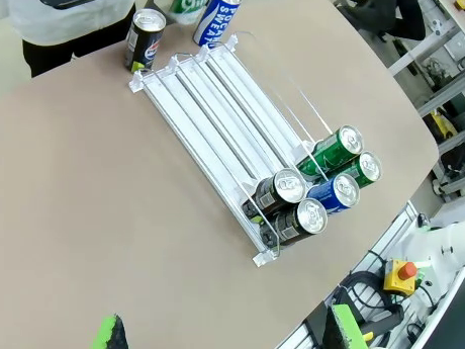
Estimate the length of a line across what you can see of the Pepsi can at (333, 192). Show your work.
Real size ≈ 4.6 cm
Edge pixels: (328, 181), (341, 210)
Size in the image = √((341 − 328)² + (210 − 181)²) = 32 px
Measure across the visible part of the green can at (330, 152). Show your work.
Real size ≈ 5.2 cm
Edge pixels: (322, 140), (340, 166)
Size in the image = √((340 − 322)² + (166 − 140)²) = 32 px
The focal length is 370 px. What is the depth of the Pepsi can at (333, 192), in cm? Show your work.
Distance from the camera = focal length × real size / size in the image = 370 × 4.6 / 32 = 53.2 cm
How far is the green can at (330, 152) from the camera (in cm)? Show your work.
Distance from the camera = focal length × real size / size in the image = 370 × 5.2 / 32 = 60.1 cm
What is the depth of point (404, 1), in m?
1.847
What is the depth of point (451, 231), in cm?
76.4
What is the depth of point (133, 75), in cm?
60.4
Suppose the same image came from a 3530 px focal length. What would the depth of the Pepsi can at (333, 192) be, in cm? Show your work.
Distance from the camera = focal length × real size / size in the image = 3530 × 4.6 / 32 = 507.4 cm
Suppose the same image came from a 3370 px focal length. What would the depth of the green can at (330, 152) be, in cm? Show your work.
Distance from the camera = focal length × real size / size in the image = 3370 × 5.2 / 32 = 547.6 cm
